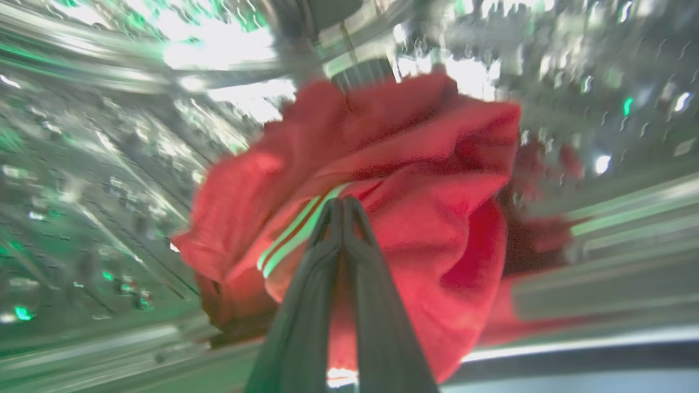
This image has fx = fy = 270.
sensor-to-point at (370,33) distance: 11 in.
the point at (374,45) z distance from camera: 11 in.
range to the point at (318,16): 11 in.
